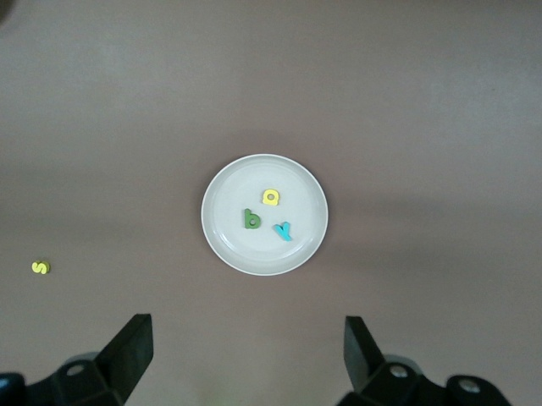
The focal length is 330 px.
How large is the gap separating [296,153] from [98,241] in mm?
365

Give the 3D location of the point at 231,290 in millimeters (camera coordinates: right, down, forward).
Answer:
(-72, 151, 572)

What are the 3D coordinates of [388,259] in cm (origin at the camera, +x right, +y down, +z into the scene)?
(19.5, 9.3, 55.5)

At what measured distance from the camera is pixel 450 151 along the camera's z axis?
0.512 metres

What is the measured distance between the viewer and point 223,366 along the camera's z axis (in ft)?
1.997

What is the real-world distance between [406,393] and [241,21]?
502 mm

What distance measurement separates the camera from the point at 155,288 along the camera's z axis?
573 mm

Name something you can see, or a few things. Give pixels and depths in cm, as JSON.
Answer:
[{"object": "beige plate", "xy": [254, 258], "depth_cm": 54.7}]

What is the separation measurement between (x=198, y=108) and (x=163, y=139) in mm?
73

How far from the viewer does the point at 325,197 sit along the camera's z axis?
53.1cm

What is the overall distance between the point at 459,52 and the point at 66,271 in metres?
0.727

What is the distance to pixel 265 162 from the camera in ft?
1.661

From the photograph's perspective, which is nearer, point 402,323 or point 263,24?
point 263,24

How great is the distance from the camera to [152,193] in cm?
53.2

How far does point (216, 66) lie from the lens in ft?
1.593

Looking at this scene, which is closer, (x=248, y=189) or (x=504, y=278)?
(x=248, y=189)

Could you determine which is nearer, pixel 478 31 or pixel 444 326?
pixel 478 31

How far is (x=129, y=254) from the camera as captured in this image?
0.558 metres
